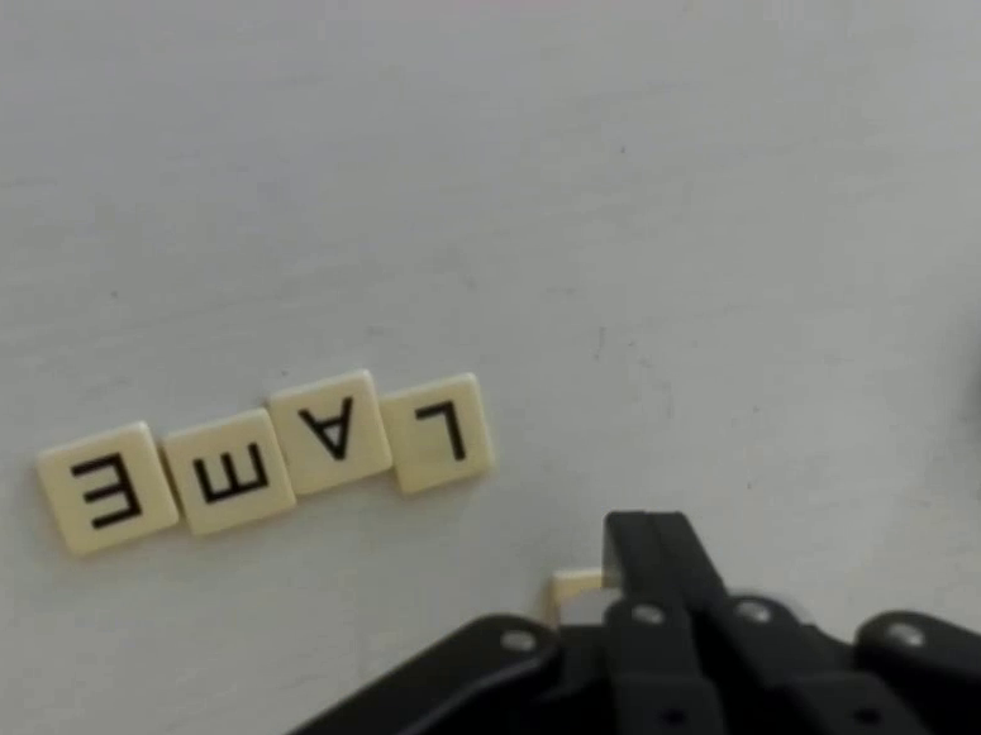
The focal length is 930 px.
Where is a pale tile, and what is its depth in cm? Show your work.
Pixel: (437, 432)
Edge pixels: (425, 384), (450, 483)
Size in pixels = sqrt((450 - 425)**2 + (483 - 384)**2) = 102 px
Actual size ~ 1.9 cm
Distance = focal length * actual size / size in pixels = 930 * 1.9 / 102 = 17.3 cm
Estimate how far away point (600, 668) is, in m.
0.123
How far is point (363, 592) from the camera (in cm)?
17.6
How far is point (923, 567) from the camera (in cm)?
21.6
